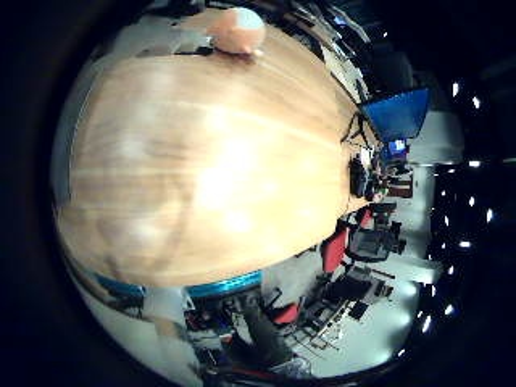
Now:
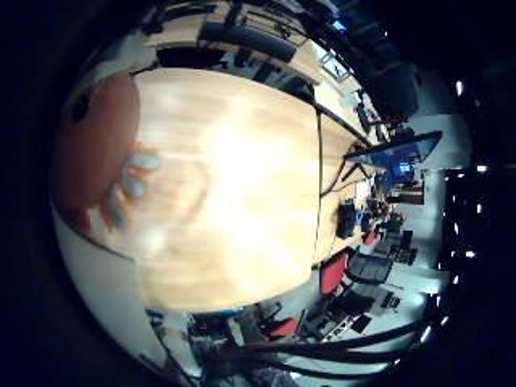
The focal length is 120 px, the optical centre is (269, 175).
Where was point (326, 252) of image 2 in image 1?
[343, 209]
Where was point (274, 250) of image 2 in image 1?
[310, 175]
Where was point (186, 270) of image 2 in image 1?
[195, 185]
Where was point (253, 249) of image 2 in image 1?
[291, 164]
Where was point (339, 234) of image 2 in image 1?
[353, 190]
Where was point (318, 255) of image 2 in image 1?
[338, 209]
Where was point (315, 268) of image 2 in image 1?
[313, 249]
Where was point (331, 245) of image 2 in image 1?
[347, 202]
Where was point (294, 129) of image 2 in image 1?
[316, 72]
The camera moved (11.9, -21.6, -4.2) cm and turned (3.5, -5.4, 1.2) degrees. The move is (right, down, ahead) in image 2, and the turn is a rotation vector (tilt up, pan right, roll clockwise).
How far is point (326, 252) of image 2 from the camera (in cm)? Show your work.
Match in image 1: (343, 209)
Lens distortion: too large to triangulate
Depth by eye ≈ 52.6 cm
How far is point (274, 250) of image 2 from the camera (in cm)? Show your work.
Match in image 1: (310, 175)
Lens distortion: too large to triangulate
Depth by eye ≈ 33.7 cm
